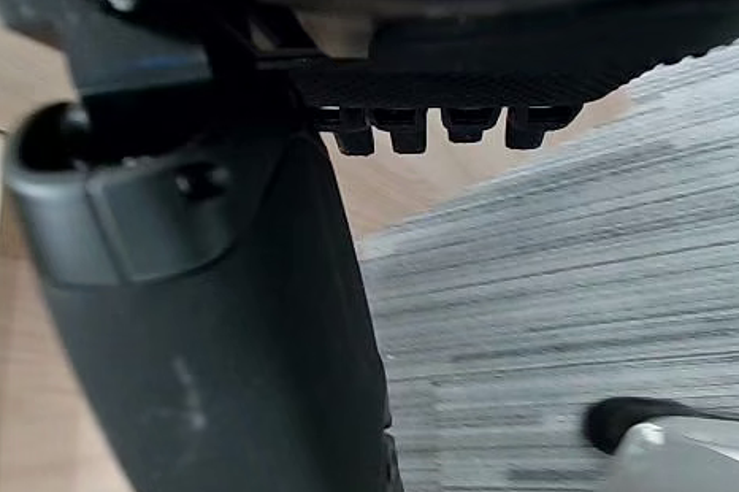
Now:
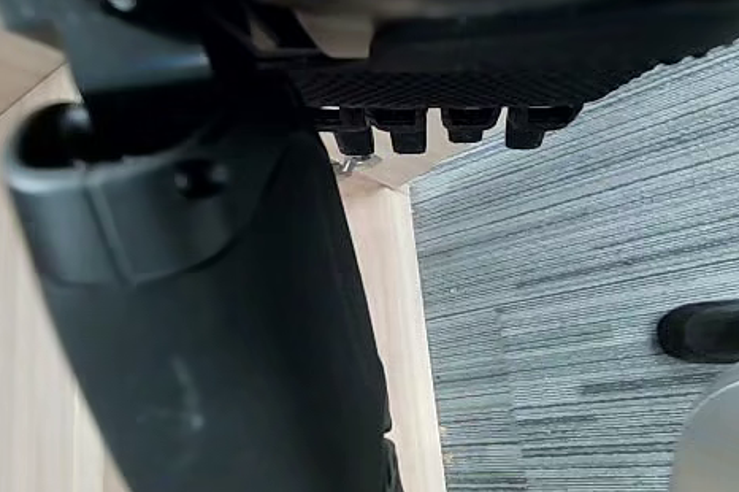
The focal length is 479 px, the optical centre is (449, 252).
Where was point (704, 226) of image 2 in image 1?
[632, 321]
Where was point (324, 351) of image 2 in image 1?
on the gripper
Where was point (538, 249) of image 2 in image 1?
[476, 325]
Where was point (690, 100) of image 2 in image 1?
[626, 196]
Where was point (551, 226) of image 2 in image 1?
[489, 302]
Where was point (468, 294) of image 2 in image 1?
[405, 362]
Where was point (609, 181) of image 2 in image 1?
[547, 265]
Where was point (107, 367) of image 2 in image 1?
on the gripper
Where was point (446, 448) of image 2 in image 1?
out of view
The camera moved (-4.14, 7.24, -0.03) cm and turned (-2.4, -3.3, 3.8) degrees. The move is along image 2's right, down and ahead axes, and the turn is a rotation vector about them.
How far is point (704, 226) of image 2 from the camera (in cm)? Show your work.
Match in image 1: (632, 321)
Lens distortion: small
Without the rotation = (632, 321) rotated by (2.4, 3.3, -3.8) degrees = (667, 289)
Disparity in y = 289 - 226 = 63 px
Pixels from centre = 289 - 252 = 37 px
Depth = (focal length * move down - pixels from centre * move ahead) / disparity = (479 * 7.24 - 37 * (-0.03)) / 63 = (3467.96 - (-1.11)) / 63 = 3469.07 / 63 = 55.1 cm
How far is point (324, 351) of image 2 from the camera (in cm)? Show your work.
Match in image 1: it moves with the camera, so can't triangulate
Depth: about 7.5 cm
